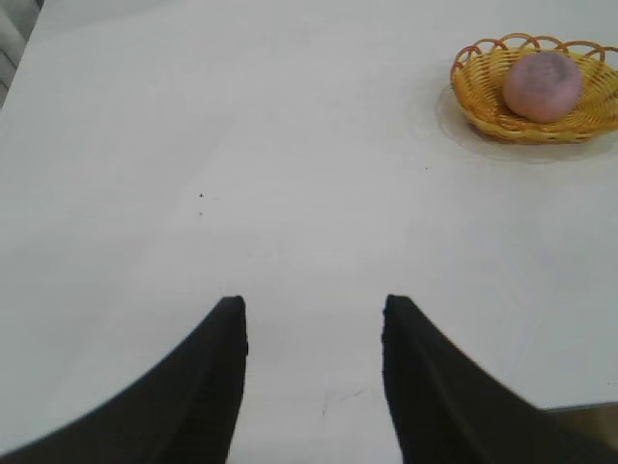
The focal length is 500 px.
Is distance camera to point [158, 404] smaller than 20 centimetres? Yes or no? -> yes
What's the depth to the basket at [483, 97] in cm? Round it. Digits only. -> 46
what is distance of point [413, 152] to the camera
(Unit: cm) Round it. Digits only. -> 44
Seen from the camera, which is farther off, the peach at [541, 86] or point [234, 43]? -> point [234, 43]
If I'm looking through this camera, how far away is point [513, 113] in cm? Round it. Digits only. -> 46
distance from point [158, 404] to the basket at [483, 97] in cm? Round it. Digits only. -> 45
